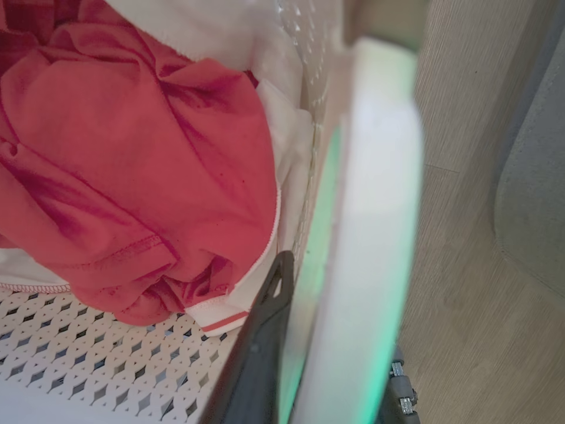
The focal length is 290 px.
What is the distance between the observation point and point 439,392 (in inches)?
18.28

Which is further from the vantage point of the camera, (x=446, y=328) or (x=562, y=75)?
(x=446, y=328)

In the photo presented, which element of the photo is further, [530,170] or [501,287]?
[501,287]

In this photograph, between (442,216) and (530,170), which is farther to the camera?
(442,216)

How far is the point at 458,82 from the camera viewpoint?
13.49 inches

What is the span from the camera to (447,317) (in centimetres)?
42.2

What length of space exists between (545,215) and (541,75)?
0.154 metres

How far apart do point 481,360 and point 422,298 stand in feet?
0.524

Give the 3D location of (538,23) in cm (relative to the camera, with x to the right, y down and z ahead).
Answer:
(30.5, -22.6, 31.5)

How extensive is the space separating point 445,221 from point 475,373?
0.276 meters

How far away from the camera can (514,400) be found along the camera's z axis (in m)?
0.462

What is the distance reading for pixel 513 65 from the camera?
0.329 meters

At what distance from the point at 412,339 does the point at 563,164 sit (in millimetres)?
339

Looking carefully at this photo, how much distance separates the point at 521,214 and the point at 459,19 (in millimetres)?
258

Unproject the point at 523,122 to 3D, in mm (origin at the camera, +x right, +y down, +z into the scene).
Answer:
(224, -84, 253)

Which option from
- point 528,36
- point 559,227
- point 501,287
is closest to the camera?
point 559,227

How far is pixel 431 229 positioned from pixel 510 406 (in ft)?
1.221

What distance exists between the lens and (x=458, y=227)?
0.382 metres

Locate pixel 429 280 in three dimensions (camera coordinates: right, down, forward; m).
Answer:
(0.213, 0.100, 0.408)

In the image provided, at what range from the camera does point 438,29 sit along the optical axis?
333 mm

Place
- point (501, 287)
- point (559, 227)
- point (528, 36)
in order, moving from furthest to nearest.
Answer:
point (501, 287)
point (528, 36)
point (559, 227)

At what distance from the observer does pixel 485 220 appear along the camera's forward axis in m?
0.378

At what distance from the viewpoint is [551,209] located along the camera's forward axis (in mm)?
192
